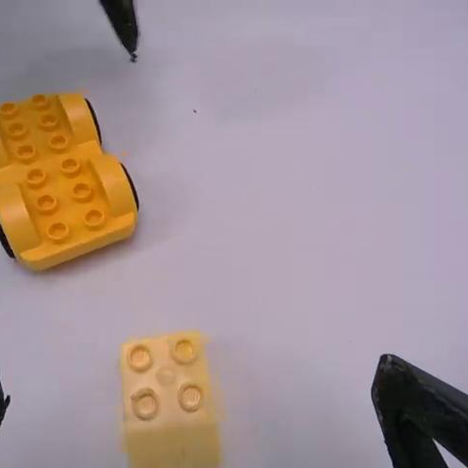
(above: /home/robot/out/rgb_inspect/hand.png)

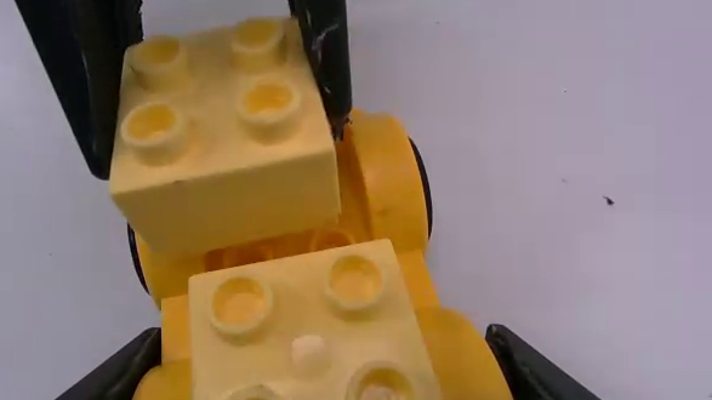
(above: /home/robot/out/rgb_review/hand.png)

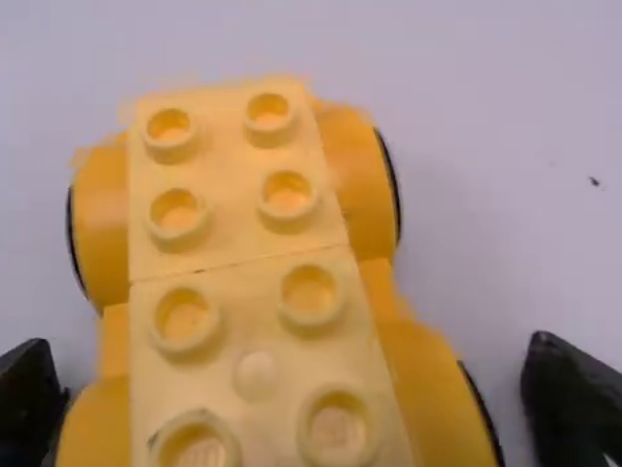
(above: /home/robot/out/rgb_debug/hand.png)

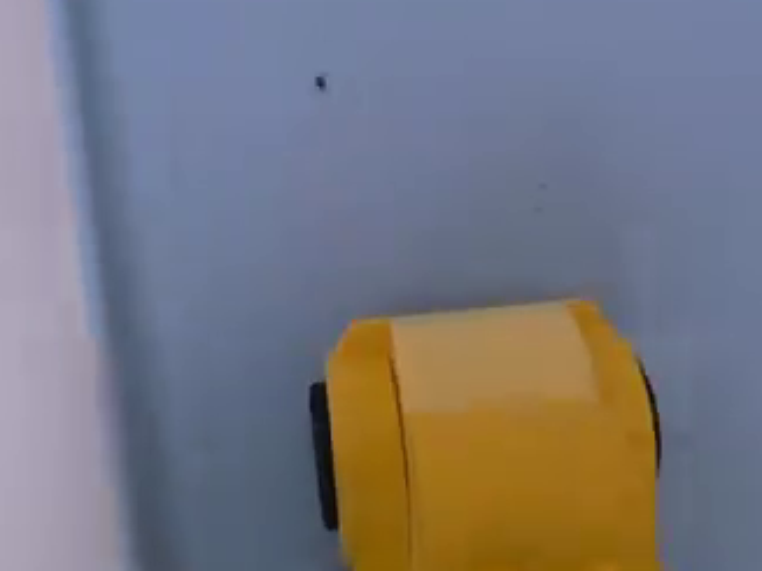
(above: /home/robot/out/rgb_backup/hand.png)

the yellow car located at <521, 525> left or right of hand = right
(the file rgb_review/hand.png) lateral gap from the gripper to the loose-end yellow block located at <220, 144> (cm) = left 1.6
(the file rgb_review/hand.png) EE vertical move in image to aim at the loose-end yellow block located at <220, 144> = up
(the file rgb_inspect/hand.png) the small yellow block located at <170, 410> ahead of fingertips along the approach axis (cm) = 1.9
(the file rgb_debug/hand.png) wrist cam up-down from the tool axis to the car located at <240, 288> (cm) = up 2.8
